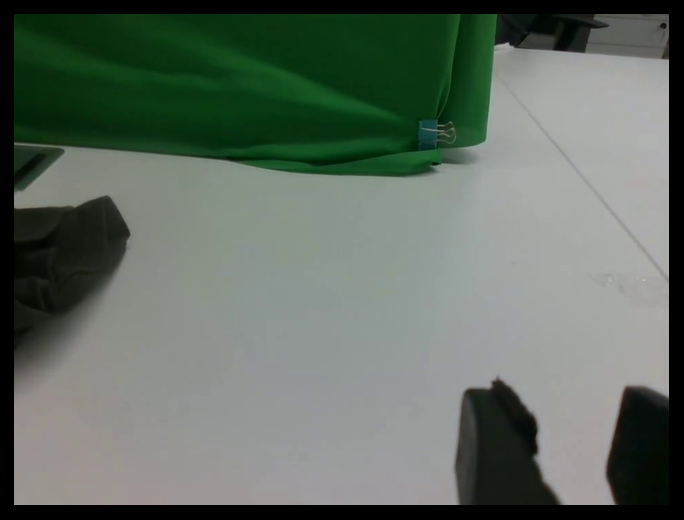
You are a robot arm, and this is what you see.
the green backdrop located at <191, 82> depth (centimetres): 64.1
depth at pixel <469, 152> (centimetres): 74.3
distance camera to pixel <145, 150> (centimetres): 67.7
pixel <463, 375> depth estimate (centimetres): 39.1
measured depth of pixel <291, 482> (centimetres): 31.2
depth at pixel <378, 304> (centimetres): 45.4
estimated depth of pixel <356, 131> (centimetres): 66.9
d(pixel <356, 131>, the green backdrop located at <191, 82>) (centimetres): 17.9
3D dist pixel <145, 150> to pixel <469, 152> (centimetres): 37.2
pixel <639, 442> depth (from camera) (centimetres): 10.1
